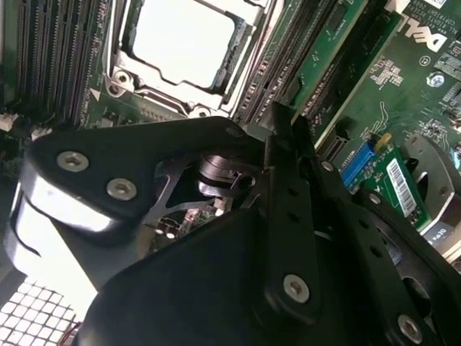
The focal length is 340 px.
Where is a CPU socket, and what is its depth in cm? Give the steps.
Pixel: (198, 12)
Edges: (112, 15), (267, 41)
Size in pixels = √((267 - 112)² + (41 - 15)²) = 157 px
Real size ≈ 7.7 cm
Distance from the camera = focal length × real size / size in pixels = 340 × 7.7 / 157 = 16.7 cm
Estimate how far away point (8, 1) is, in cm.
16.6
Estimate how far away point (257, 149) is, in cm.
12.6
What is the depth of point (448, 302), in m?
0.085
